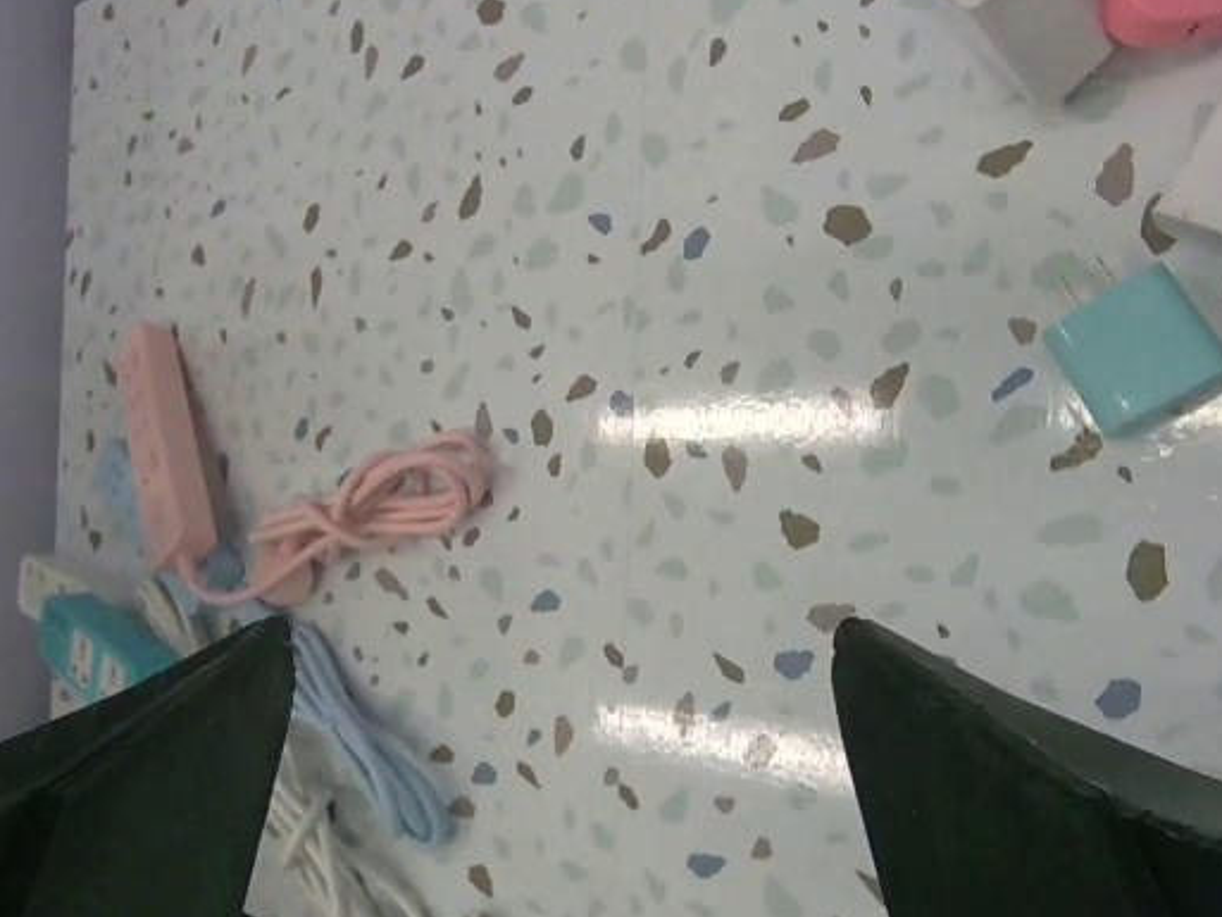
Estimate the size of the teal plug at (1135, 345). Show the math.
True span ≈ 4.8 cm
Endpoints: (1103, 293), (1180, 416)
Span in pixels = √((1180 - 1103)² + (416 - 293)²) = 145 px
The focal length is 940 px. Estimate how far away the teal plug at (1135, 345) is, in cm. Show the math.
Distance = focal length · true span / span in pixels = 940 · 4.8 / 145 = 31.1 cm
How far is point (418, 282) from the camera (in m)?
0.537
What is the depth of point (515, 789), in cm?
48.7
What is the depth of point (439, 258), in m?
0.527
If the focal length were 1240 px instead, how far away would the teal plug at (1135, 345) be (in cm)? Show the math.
Distance = focal length · true span / span in pixels = 1240 · 4.8 / 145 = 41.0 cm
